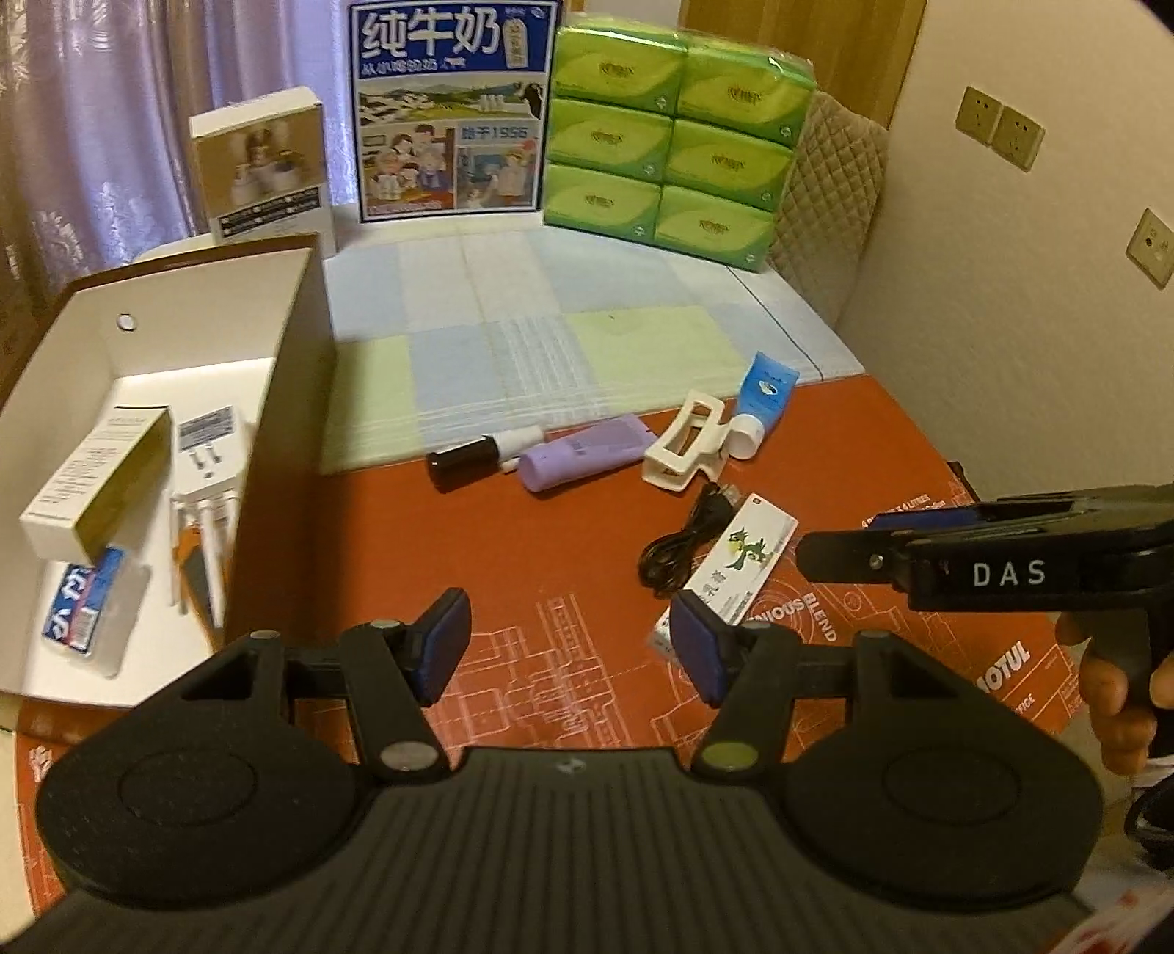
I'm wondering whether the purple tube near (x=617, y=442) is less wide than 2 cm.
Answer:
no
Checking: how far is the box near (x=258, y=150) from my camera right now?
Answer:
The depth is 39.4 cm.
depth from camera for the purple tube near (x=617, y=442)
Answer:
39.0 cm, roughly.
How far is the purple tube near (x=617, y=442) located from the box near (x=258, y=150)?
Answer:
Roughly 43.5 cm.
